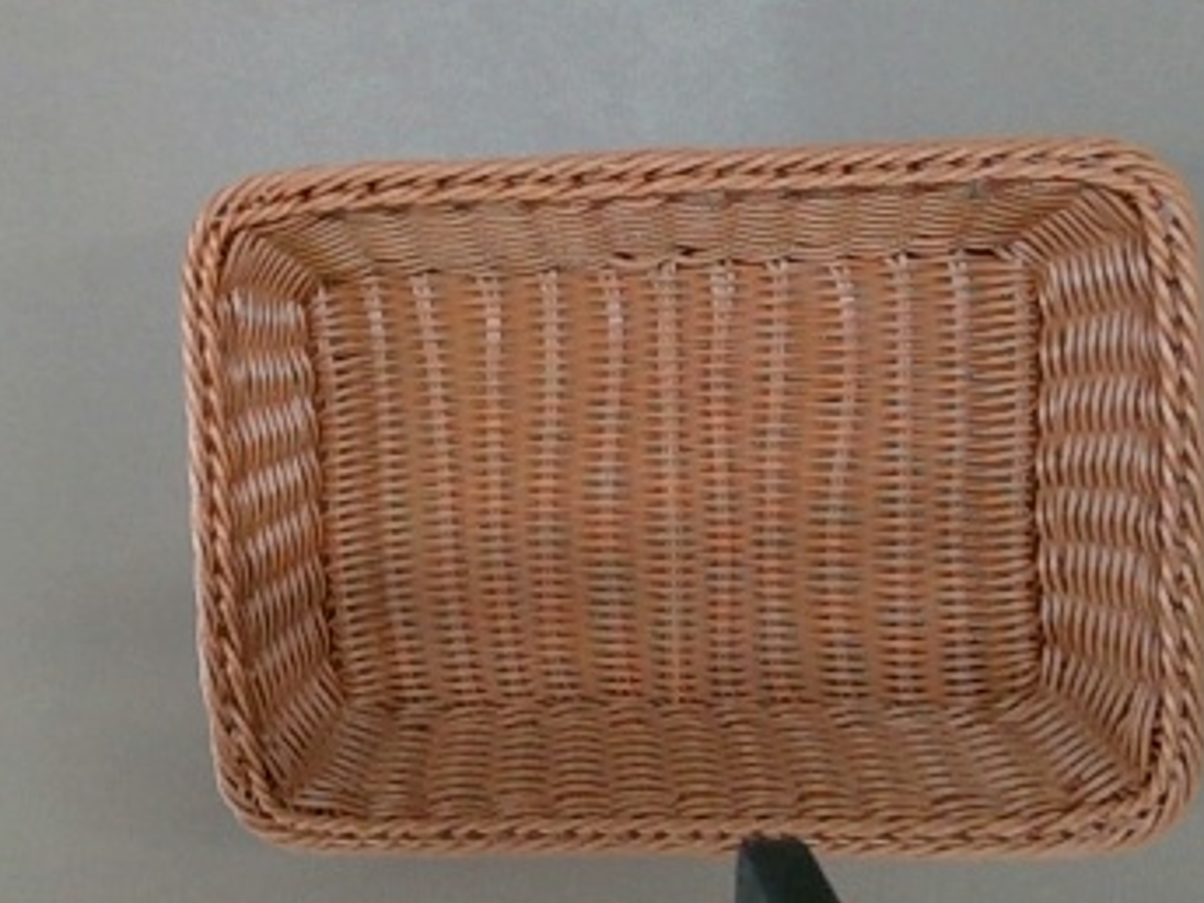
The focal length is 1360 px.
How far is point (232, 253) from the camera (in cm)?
49.3
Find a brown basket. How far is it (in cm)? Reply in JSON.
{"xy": [666, 498], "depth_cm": 51.8}
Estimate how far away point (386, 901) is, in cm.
54.4
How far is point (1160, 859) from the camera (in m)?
0.511
